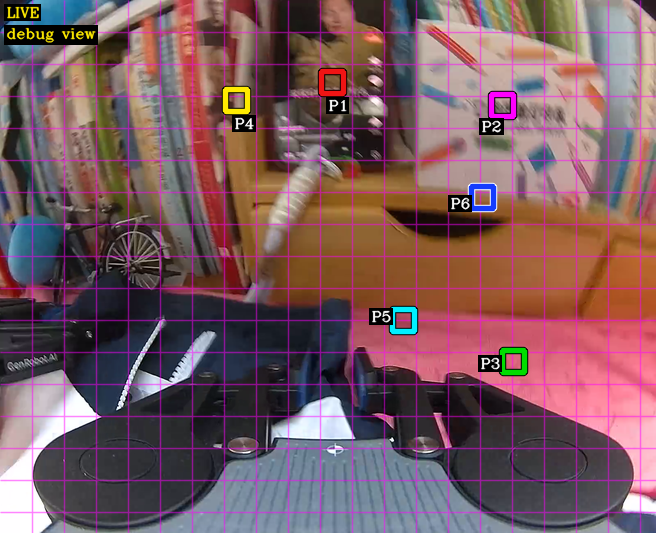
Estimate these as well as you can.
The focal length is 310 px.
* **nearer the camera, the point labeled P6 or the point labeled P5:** The point labeled P6
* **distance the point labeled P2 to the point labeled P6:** 2.1 inches
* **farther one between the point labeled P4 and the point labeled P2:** The point labeled P4
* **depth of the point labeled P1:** 6.0 inches
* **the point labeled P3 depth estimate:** 6.4 inches
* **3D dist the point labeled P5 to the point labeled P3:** 3.0 inches
